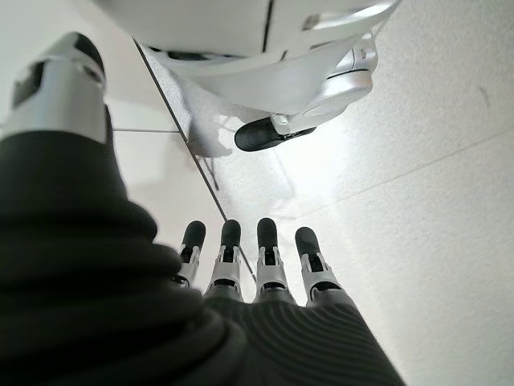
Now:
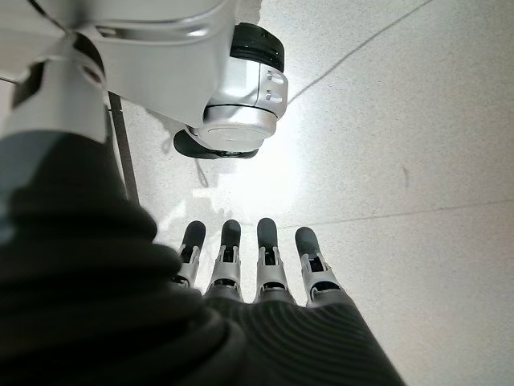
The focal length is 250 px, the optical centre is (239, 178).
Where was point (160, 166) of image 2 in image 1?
[229, 167]
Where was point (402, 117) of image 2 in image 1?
[463, 35]
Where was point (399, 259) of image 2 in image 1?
[501, 184]
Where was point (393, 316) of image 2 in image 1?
[509, 244]
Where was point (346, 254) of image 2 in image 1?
[440, 197]
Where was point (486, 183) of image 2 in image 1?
out of view
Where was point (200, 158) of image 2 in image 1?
[262, 148]
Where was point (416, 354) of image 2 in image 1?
out of view
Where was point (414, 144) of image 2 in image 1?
[483, 59]
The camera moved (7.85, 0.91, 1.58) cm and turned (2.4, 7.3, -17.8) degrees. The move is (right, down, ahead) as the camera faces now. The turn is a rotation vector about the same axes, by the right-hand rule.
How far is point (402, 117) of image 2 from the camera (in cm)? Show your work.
Match in image 1: (463, 35)
Lens distortion: too large to triangulate
Depth ~ 54.5 cm
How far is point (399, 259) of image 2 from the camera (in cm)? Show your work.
Match in image 1: (501, 184)
Lens distortion: too large to triangulate
Depth ~ 58.6 cm
